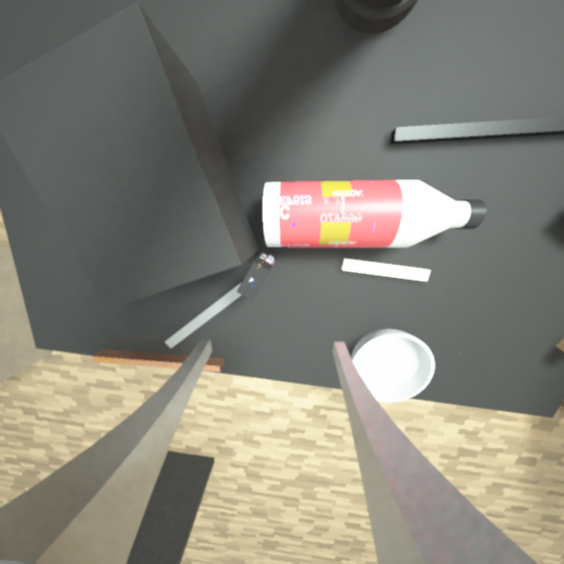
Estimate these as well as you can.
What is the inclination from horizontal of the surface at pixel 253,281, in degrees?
0 degrees
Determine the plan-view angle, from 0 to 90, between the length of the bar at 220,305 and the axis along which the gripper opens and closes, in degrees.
38 degrees
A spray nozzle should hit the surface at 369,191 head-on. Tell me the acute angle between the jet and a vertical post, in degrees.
40 degrees
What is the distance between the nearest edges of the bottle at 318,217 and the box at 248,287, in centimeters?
1.1cm
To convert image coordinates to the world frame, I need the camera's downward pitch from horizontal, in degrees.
73 degrees
